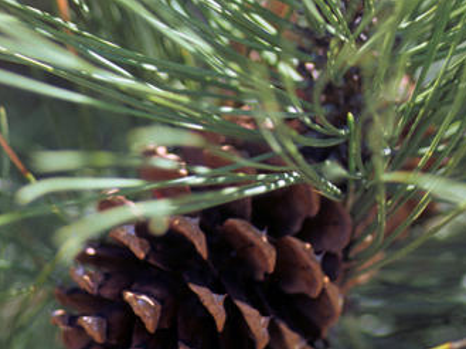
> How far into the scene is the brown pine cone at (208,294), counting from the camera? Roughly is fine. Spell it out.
Twenty-six centimetres
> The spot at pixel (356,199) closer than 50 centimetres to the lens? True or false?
True
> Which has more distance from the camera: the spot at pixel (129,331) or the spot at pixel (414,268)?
The spot at pixel (414,268)
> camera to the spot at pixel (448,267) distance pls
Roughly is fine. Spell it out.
Thirty-two centimetres
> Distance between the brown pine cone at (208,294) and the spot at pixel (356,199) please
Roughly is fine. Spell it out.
Five centimetres
